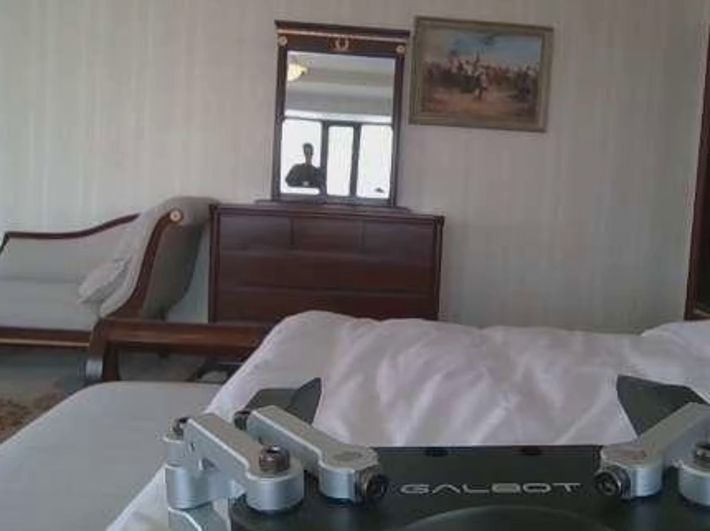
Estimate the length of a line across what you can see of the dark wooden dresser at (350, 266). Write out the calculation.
True size ≈ 113.4 cm
Edges: (210, 266), (438, 266)
Size in pixels = 438 - 210 = 228 px
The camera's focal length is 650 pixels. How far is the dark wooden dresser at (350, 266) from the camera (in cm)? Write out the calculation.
Distance from the camera = focal length * true size / size in pixels = 650 * 113.4 / 228 = 323.3 cm
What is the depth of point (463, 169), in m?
3.815
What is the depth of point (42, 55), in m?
3.533
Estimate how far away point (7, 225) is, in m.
3.579
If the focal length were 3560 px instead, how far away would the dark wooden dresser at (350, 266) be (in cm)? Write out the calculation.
Distance from the camera = focal length * true size / size in pixels = 3560 * 113.4 / 228 = 1770.6 cm
